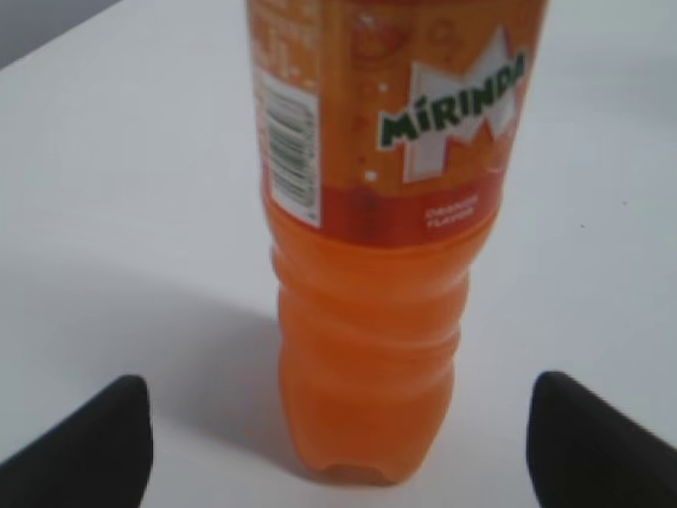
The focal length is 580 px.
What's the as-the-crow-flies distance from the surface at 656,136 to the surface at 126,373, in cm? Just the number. 30.5
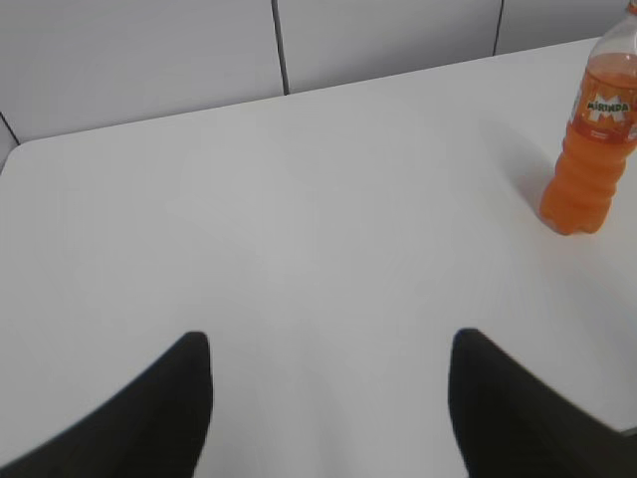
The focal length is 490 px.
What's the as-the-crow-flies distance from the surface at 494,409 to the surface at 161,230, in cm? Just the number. 48.8
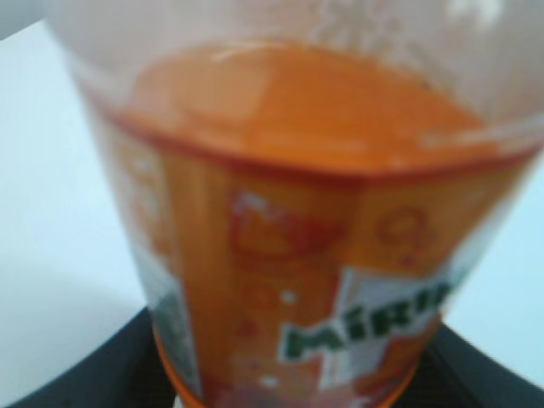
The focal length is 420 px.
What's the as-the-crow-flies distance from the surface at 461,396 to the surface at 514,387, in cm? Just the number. 1.0
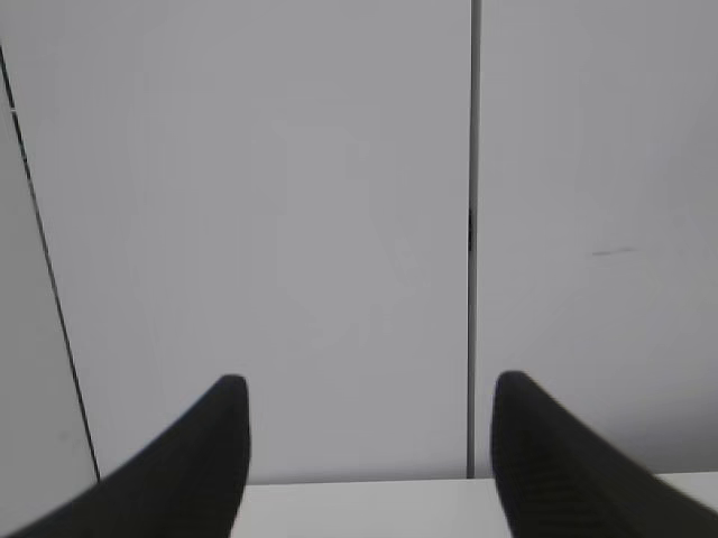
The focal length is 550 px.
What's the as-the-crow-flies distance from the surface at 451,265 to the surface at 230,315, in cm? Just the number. 22.7
